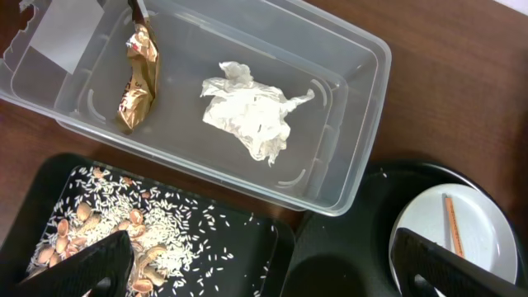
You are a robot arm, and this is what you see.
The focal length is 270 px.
the black tray at (340,260) horizontal side vs hand	Right
fingertip-to-white tissue at (250,106) lateral offset	Left by 0.016 m
the plate at (487,233) left-right relation to gripper	Right
lateral correction for the gold-brown wrapper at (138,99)	Left by 0.137 m
remaining end effector advance to the black tray at (340,260)	0.175 m
forward gap from fingertips along the tool axis to the plate at (487,233)	0.217 m
